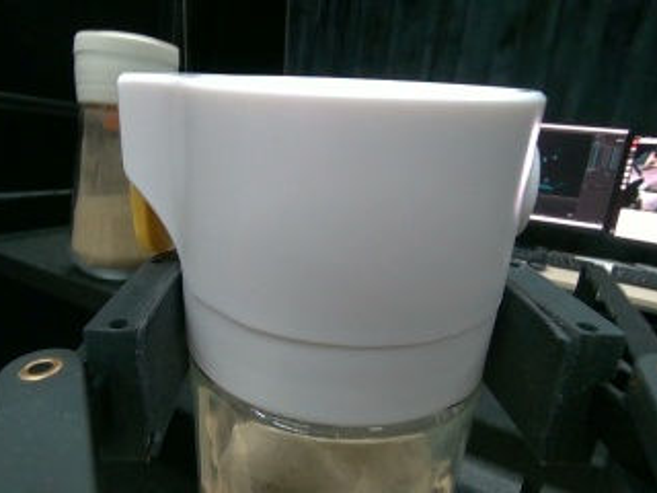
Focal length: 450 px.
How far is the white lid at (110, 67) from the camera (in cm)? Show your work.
True size ≈ 5.3 cm
Edge pixels: (74, 67), (177, 67)
Size in the image = 177 − 74 = 103 px
Depth = focal length × true size / size in the image = 450 × 5.3 / 103 = 23.2 cm
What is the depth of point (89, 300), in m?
0.23
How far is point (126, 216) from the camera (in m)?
0.24
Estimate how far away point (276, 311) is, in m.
0.07
